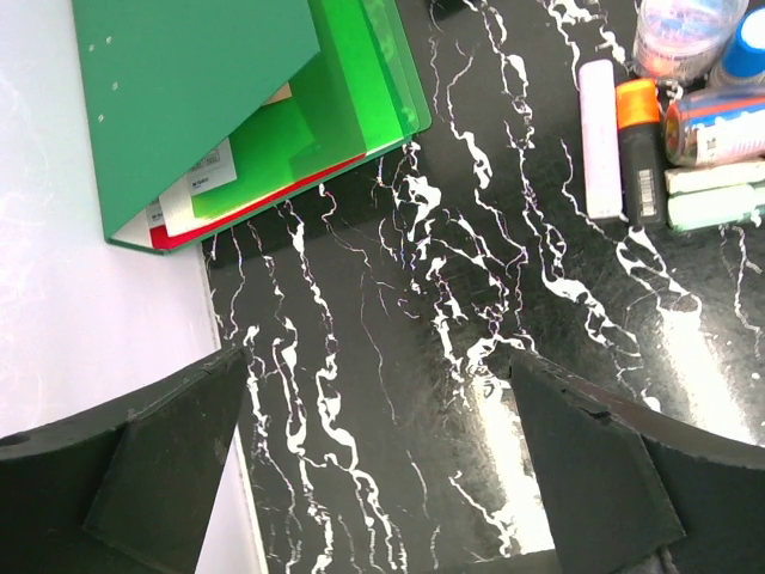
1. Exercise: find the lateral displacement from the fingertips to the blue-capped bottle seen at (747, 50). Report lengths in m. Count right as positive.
+0.218
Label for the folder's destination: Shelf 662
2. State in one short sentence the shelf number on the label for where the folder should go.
The folder should go to shelf 662.
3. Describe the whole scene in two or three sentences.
A dark, marble-patterned surface with white veins fills most of the view, with a pale surface along the left side. Green folders holding some papers sit at the upper left, while markers and small containers are grouped at the upper right. Two dark gripper fingers reach in from the bottom corners.
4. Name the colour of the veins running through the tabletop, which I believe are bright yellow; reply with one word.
White
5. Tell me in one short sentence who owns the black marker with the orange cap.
The photo can't show who owns that marker.
